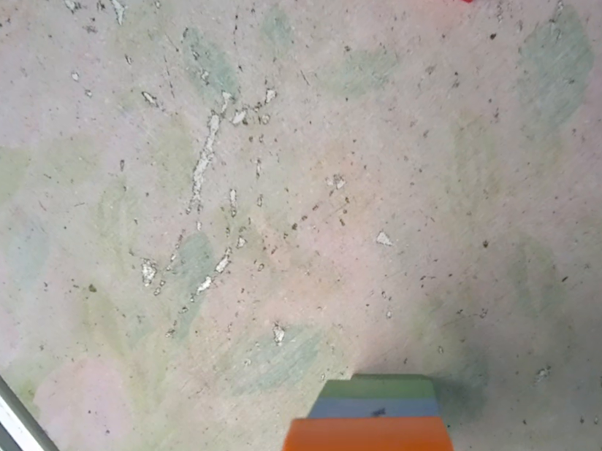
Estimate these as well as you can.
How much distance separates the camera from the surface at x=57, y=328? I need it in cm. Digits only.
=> 24.6
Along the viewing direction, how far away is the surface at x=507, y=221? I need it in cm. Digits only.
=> 21.3
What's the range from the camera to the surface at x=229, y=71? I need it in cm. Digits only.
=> 24.0
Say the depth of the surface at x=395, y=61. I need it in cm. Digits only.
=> 22.7
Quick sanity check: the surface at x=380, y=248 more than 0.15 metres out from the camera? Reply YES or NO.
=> YES
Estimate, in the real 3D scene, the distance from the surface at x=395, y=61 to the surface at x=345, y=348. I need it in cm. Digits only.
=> 12.0
